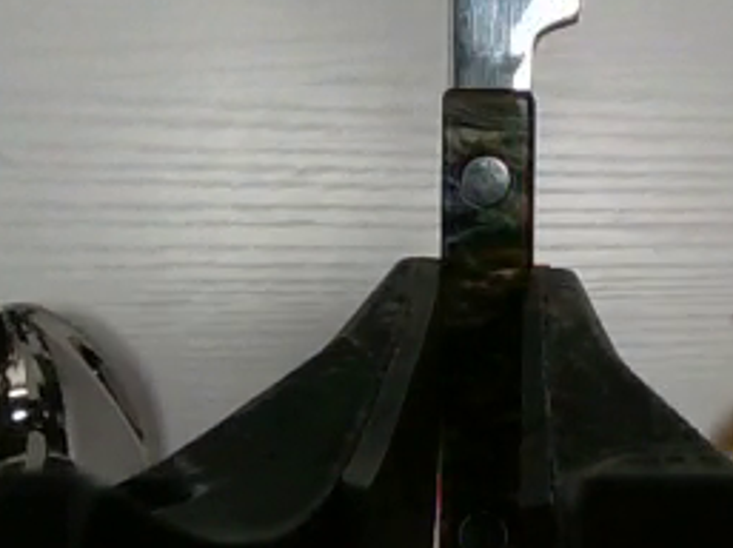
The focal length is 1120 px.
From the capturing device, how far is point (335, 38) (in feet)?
0.85

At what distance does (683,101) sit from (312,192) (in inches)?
3.57

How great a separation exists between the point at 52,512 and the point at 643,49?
0.24 m

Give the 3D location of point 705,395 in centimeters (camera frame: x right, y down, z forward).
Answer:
(8.0, 2.9, 26.0)

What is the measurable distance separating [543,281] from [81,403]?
0.431ft

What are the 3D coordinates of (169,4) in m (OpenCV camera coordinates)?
(-0.045, -0.062, 0.261)

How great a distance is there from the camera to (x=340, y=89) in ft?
0.85

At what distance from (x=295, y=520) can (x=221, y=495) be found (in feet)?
0.04

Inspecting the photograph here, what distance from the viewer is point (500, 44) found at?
0.14m

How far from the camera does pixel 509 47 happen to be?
0.14 m

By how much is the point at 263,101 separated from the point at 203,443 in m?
0.18

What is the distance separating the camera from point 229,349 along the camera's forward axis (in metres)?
0.26

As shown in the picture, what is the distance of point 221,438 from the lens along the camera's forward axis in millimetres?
92

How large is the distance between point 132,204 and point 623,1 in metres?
0.12

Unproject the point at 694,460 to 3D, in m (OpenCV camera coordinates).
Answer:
(0.024, 0.014, 0.082)

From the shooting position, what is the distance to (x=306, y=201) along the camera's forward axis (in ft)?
0.85

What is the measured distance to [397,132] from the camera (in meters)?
0.26

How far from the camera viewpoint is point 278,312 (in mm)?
260
